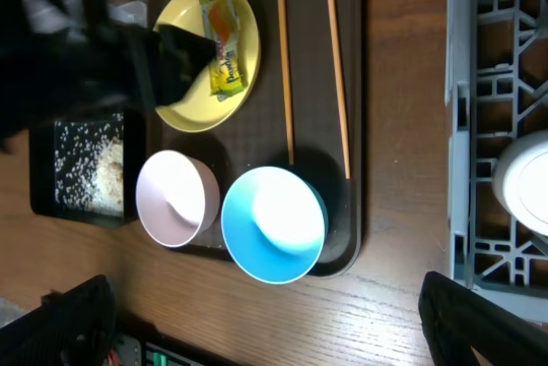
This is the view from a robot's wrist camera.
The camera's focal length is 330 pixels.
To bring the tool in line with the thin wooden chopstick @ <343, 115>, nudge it right.
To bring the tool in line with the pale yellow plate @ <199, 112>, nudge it left.
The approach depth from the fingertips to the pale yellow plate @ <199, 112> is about 14.2 inches.
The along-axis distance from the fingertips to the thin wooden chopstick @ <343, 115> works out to 10.3 inches.
